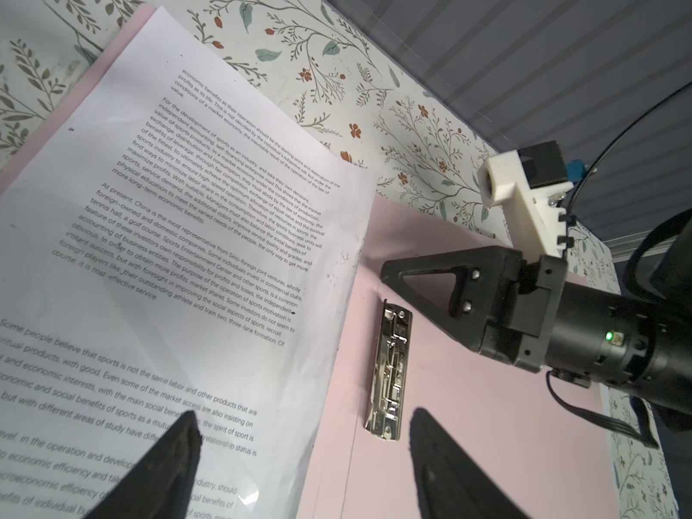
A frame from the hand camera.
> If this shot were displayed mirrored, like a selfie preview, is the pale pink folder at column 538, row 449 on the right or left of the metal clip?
left
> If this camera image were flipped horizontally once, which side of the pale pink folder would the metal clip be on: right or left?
right
